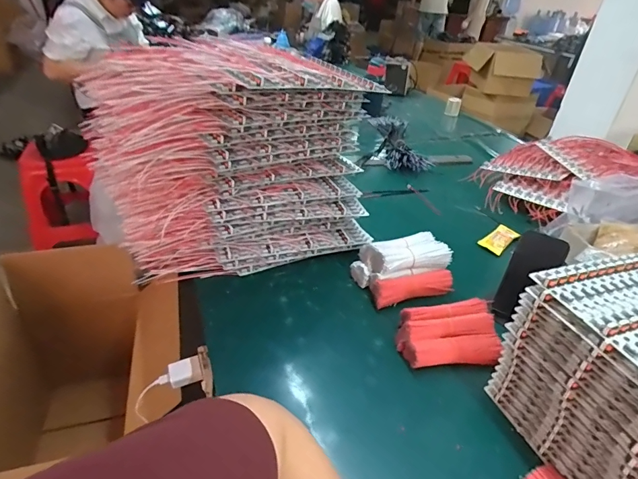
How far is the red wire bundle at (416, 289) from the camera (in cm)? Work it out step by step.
Opposite edges: (371, 295), (452, 276)
Actual span ≈ 14.6 cm
Span in pixels = √((452 - 371)² + (295 - 276)²) = 83 px
Focal length ≈ 400 px
Depth = focal length · actual span / span in pixels = 400 · 14.6 / 83 = 70.4 cm
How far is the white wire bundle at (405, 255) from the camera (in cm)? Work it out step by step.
Opposite edges: (359, 258), (450, 248)
Actual span ≈ 16.9 cm
Span in pixels = √((450 - 359)² + (258 - 248)²) = 92 px
Depth = focal length · actual span / span in pixels = 400 · 16.9 / 92 = 73.5 cm
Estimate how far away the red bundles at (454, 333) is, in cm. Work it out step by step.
Opposite edges: (395, 341), (498, 337)
Actual span ≈ 16.2 cm
Span in pixels = √((498 - 395)² + (341 - 337)²) = 103 px
Depth = focal length · actual span / span in pixels = 400 · 16.2 / 103 = 62.9 cm
